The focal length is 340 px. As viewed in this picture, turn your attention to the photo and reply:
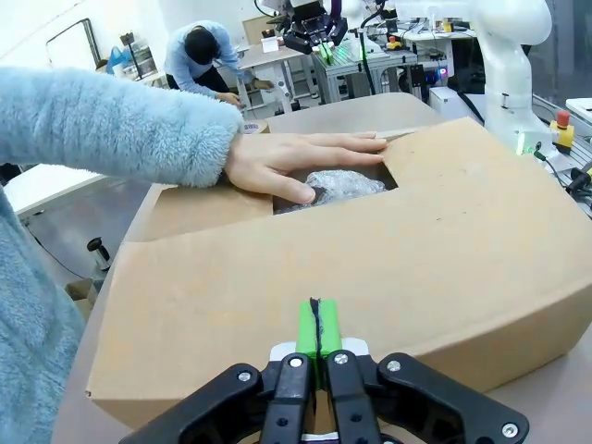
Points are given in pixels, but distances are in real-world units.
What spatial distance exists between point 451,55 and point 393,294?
2502 mm

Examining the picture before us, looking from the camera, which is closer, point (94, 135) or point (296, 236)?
point (296, 236)

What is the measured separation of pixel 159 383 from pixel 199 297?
5.6 centimetres

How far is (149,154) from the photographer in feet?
1.037

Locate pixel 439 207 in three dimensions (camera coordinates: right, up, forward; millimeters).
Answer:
(92, 12, 199)

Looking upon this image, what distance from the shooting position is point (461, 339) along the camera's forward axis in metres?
0.137

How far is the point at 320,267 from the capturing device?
0.184 meters

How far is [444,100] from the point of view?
5.803ft

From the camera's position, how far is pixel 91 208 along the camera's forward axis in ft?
9.210

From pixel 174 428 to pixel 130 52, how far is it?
4.639m

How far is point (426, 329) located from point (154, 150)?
29.5 centimetres

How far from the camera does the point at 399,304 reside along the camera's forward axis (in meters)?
0.157

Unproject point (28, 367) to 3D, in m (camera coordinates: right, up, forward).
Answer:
(-0.319, -0.169, 0.283)

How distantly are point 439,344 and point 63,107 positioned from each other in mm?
393

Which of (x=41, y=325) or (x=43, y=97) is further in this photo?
(x=41, y=325)

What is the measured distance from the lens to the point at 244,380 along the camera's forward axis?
0.304 ft

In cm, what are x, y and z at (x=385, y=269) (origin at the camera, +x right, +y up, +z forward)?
(4.9, -2.3, 17.4)

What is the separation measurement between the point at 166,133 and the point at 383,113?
1.591ft

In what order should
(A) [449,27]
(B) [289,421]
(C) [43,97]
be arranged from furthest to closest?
(A) [449,27] → (C) [43,97] → (B) [289,421]

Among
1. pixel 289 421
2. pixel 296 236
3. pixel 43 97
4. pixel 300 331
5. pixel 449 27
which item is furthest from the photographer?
pixel 449 27

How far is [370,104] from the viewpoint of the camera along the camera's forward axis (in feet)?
2.321

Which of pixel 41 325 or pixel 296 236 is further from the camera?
pixel 41 325

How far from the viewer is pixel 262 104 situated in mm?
4163
